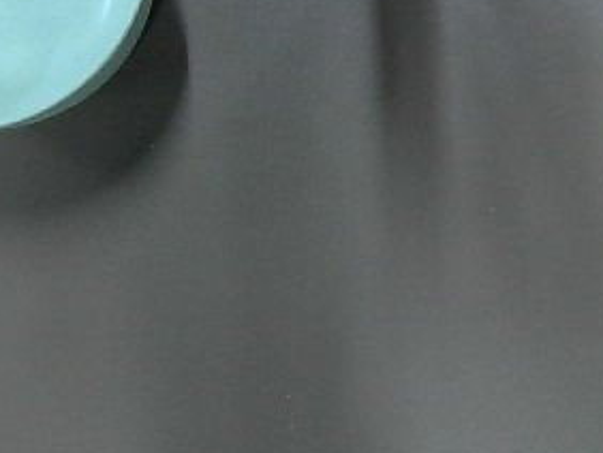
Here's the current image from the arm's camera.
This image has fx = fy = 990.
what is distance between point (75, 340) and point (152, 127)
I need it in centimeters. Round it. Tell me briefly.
About 9 centimeters.
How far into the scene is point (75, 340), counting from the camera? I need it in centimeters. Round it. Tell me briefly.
Approximately 41 centimeters.
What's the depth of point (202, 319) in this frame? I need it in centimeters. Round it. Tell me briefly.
That's 40 centimeters.
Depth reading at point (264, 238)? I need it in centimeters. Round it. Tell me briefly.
Point (264, 238) sits about 40 centimeters away.
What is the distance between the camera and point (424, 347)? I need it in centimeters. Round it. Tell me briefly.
Depth: 39 centimeters.
